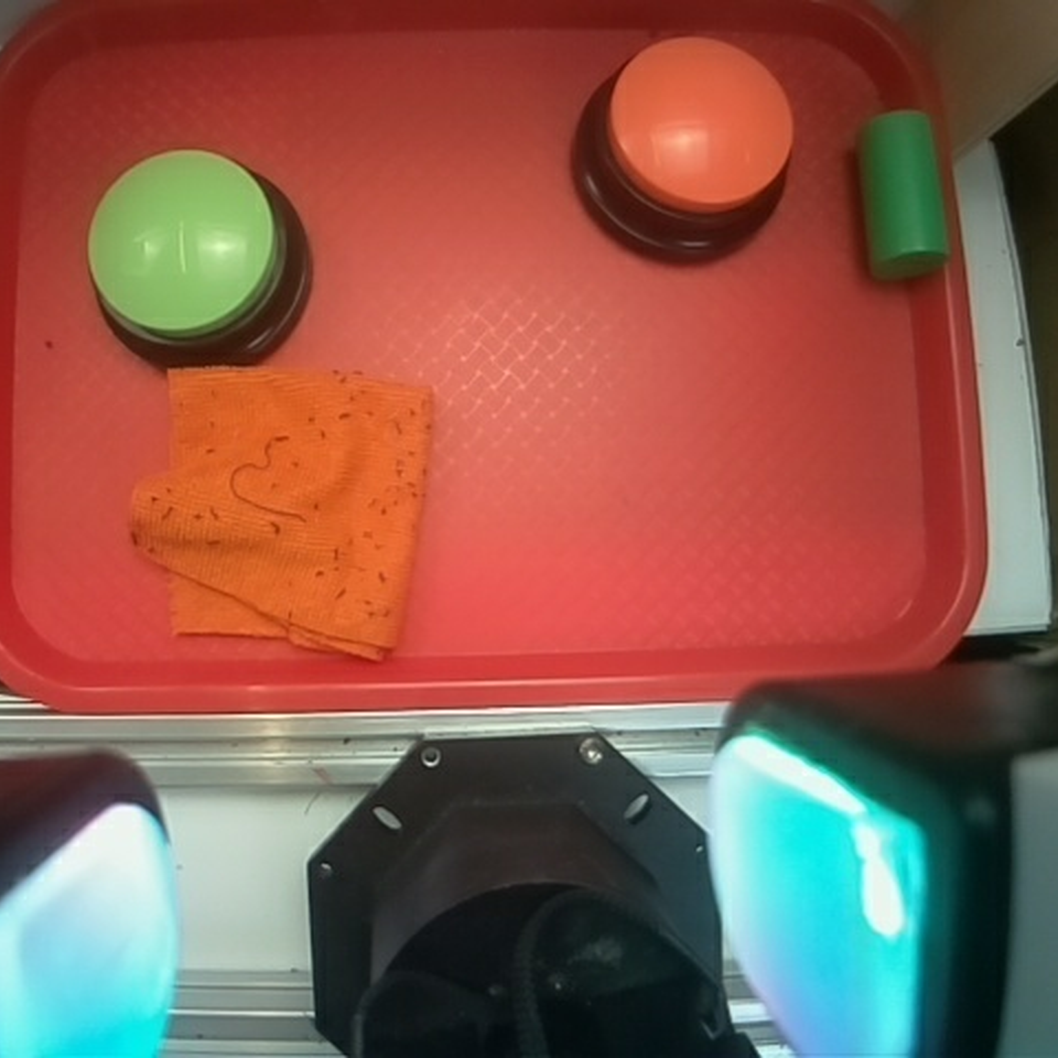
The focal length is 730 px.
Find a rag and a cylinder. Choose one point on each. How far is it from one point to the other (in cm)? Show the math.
Rag: pixel (289, 508), depth ≈ 26.2 cm
Cylinder: pixel (902, 192), depth ≈ 27.5 cm
Gap across the image ≈ 27.0 cm
Depth gap = 27.5 − 26.2 = 1.3 cm
Straight-line distance = √(gap across the image² + depth gap²) = √(27.0² + 1.3²) = 27.0 cm
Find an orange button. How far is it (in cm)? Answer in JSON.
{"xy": [695, 133], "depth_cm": 25.7}
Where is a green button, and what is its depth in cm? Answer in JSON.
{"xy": [190, 250], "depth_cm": 25.6}
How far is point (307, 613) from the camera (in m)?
0.270
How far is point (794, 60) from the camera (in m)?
0.299
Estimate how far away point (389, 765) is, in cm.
27.9
